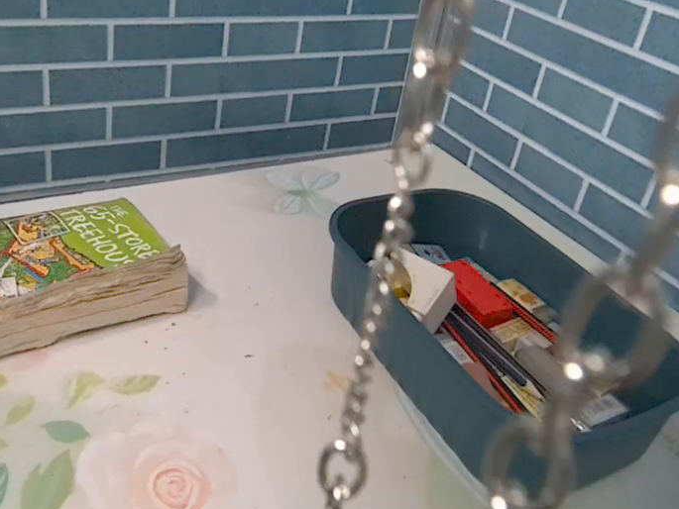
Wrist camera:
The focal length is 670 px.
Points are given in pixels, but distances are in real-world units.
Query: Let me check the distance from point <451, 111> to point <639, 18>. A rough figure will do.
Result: 26 centimetres
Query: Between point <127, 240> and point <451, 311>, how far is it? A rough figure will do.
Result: 25 centimetres
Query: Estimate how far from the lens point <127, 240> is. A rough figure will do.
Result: 50 centimetres
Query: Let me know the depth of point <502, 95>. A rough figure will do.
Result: 78 centimetres
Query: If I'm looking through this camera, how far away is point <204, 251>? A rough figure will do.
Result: 57 centimetres
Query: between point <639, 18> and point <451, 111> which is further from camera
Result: point <451, 111>
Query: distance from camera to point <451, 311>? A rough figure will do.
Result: 51 centimetres
